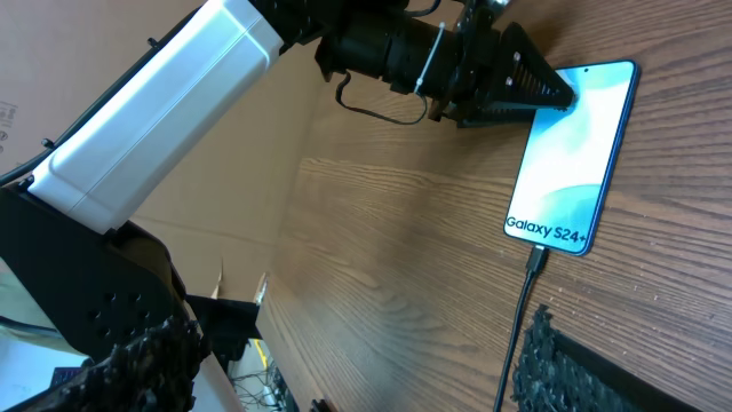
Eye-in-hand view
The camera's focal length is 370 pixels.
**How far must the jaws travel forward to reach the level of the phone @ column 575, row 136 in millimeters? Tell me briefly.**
236 mm in the pointing direction.

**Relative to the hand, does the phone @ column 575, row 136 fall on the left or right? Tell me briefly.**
Should be right.

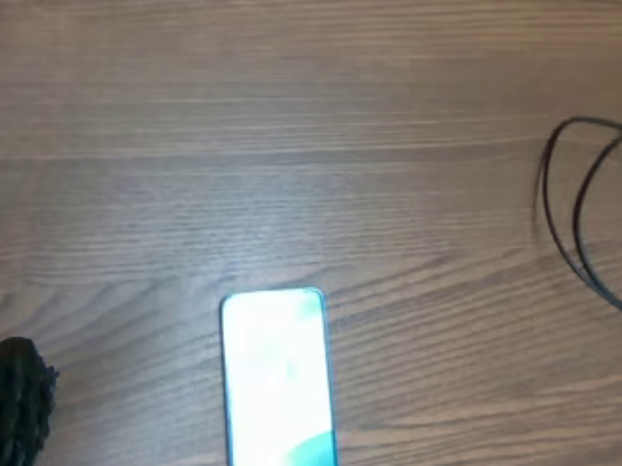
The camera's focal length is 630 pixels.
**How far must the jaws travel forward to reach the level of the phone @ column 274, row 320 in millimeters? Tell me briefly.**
285 mm in the pointing direction.

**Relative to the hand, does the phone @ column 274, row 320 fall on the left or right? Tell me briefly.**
Should be left.

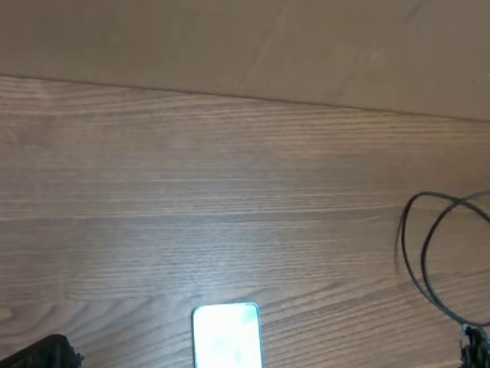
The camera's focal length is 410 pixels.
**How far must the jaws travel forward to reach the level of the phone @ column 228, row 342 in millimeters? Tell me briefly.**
271 mm in the pointing direction.

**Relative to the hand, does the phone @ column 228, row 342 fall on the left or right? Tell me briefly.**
Should be left.

